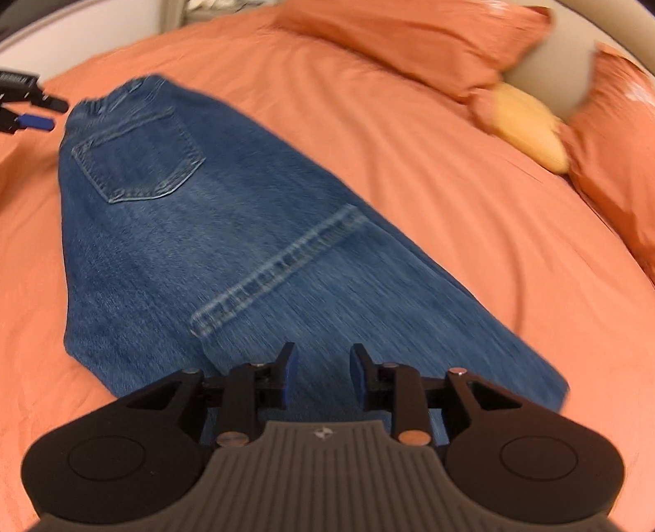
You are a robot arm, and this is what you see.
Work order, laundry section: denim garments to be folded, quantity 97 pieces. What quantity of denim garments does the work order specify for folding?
97 pieces

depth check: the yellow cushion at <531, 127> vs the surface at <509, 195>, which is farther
The yellow cushion at <531, 127>.

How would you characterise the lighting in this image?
The scene is evenly and fairly brightly lit, without harsh shadows.

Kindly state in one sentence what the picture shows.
The picture shows a robotic gripper positioned over a folded denim garment on an orange bed.

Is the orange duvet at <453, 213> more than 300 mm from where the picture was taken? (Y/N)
Y.

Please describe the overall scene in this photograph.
A folded blue denim garment lies on a bed covered with orange bedding, with orange pillows and a yellow cushion towards the top right. A dark gripper with two fingers occupies the bottom of the view. Part of another dark gripper is visible at the left edge.

